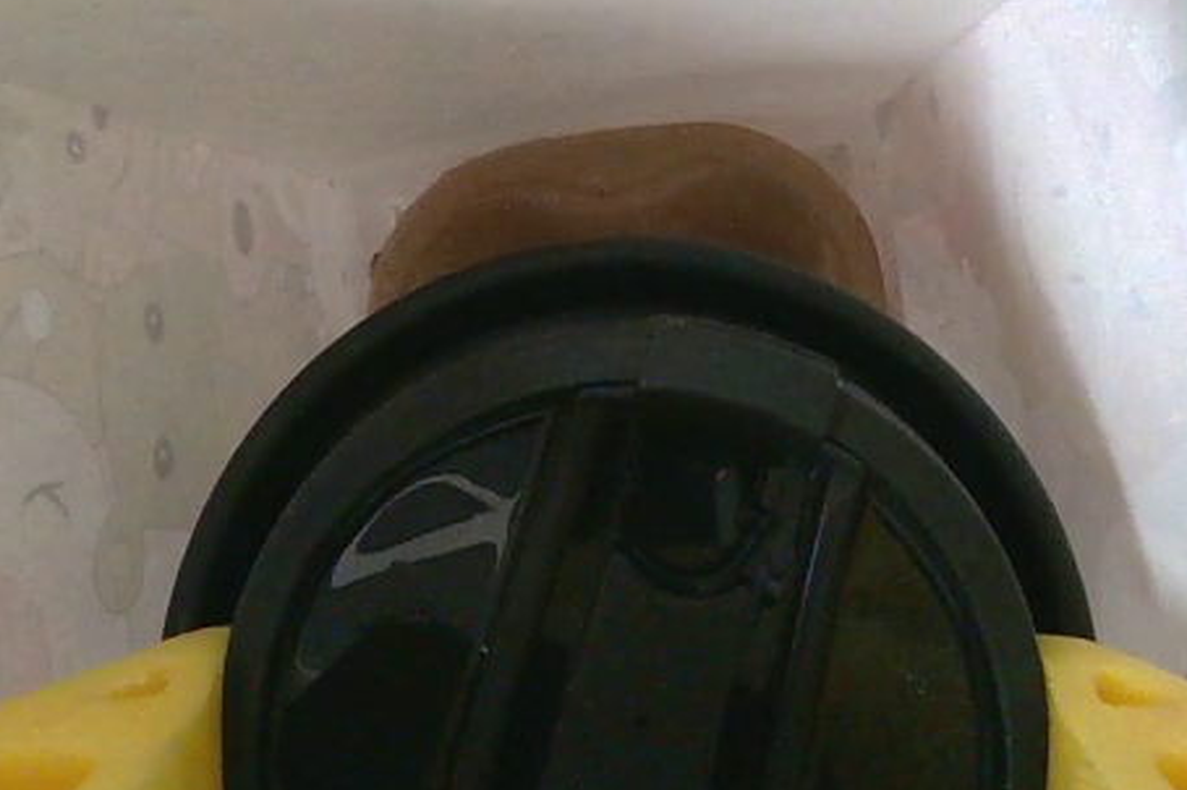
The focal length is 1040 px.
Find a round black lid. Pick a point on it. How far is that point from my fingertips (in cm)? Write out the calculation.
Where the fingertips would meet: at (629, 693), depth ~ 9.3 cm
Round black lid: at (634, 621), depth ~ 8.4 cm
Ahead = object depth - fingertip depth = 8.4 - 9.3 = -0.9 cm
Right of the fingertips ~ 0.0 cm
Down from the fingertips ~ -0.9 cm
Distance = sqrt(ahead**2 + right**2 + down**2) = sqrt((-0.9)**2 + 0.0**2 + (-0.9)**2) = 1.3 cm
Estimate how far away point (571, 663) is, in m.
0.084
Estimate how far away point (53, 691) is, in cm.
7.9
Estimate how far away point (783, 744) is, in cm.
8.2
